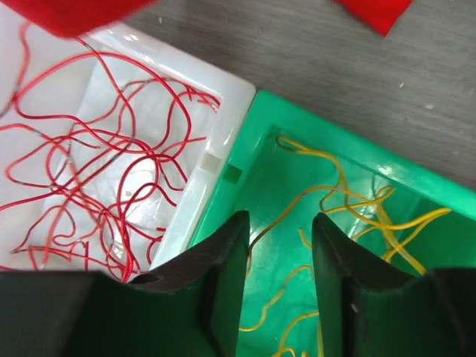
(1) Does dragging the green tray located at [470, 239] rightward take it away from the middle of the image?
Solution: yes
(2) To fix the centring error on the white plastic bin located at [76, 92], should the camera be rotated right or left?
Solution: left
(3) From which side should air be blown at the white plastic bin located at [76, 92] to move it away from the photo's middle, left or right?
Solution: right
